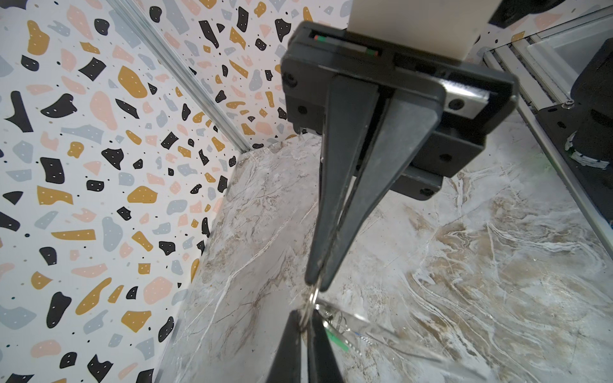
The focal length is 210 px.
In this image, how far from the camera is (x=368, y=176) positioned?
3.24 inches

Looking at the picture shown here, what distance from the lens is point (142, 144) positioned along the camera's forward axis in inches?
20.34

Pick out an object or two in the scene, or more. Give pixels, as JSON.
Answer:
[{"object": "green-tagged key", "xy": [337, 340]}, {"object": "little wire ring", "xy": [311, 300]}]

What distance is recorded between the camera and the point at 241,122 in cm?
74.2

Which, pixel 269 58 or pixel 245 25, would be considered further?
pixel 269 58

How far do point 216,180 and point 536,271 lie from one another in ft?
2.405

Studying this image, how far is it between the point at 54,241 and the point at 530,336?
70.9cm

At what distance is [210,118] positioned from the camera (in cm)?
70.9

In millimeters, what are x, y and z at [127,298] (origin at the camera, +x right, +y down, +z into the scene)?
(-366, 188, 448)

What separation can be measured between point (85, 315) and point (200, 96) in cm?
57.2

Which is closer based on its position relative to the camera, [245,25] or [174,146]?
[245,25]

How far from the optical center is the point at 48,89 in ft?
1.276

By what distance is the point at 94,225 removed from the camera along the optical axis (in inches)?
16.46

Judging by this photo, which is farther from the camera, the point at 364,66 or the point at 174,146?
the point at 174,146

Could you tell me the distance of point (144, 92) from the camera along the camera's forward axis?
0.534m

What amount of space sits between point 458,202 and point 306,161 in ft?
1.169

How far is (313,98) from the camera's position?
0.346 ft

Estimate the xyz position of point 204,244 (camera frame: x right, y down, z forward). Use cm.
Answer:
(-28.5, 11.5, 62.8)
